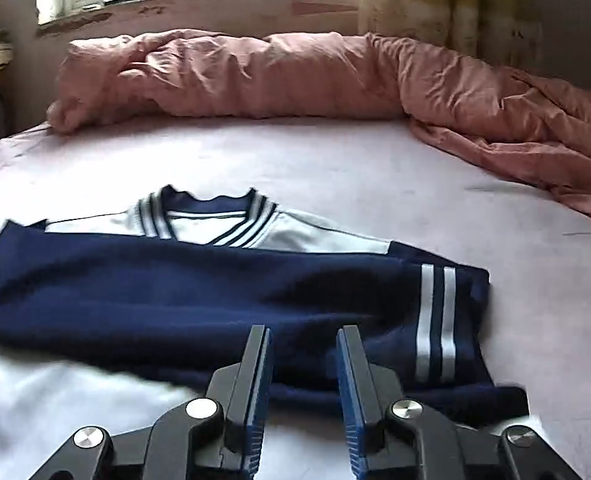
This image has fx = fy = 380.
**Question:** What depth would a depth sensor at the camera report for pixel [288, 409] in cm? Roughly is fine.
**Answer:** Roughly 23 centimeters

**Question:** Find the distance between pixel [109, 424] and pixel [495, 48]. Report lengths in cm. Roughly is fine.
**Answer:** Roughly 119 centimeters

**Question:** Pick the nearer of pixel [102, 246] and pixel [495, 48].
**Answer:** Pixel [102, 246]

